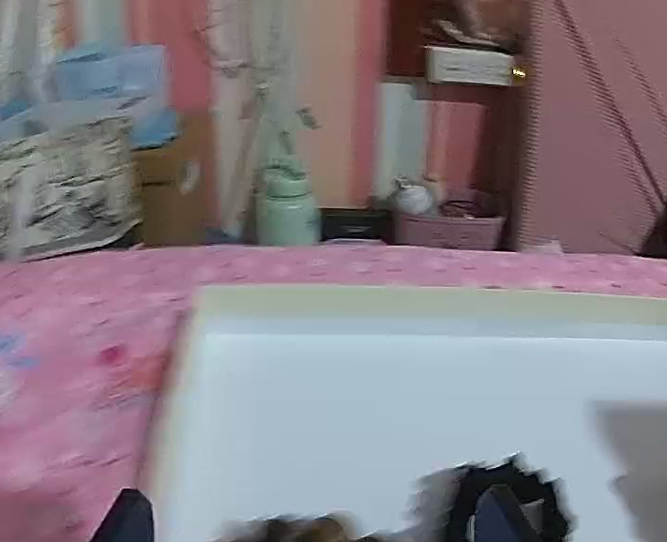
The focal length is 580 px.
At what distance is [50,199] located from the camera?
1.934ft

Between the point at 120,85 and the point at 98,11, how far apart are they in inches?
6.45

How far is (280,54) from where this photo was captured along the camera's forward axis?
943 millimetres

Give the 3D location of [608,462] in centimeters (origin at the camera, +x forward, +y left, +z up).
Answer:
(25.7, -14.0, -9.2)

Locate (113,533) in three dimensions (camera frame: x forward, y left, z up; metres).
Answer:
(0.082, 0.036, -0.041)

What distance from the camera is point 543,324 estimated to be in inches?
13.26

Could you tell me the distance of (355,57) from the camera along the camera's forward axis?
96.0 cm

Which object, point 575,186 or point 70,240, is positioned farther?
point 575,186

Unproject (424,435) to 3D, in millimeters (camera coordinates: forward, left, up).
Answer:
(270, -44, -79)

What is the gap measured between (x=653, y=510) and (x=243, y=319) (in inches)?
9.53

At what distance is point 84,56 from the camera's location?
85.4cm

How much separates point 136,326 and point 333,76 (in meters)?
0.750

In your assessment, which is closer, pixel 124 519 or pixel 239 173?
pixel 124 519

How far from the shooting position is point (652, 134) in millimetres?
917

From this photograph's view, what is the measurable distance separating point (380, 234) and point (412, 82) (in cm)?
28.9

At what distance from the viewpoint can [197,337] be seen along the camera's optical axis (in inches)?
12.12

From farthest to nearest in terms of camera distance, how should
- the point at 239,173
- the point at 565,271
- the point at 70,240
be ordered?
the point at 239,173, the point at 70,240, the point at 565,271

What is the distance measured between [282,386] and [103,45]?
0.845 meters

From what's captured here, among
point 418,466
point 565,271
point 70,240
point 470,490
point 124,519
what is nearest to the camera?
point 124,519

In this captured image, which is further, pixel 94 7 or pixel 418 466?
pixel 94 7

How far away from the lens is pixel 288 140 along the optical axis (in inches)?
39.66

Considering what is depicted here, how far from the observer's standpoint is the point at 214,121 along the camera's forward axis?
99.3 centimetres

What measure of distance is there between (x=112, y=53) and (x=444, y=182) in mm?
641
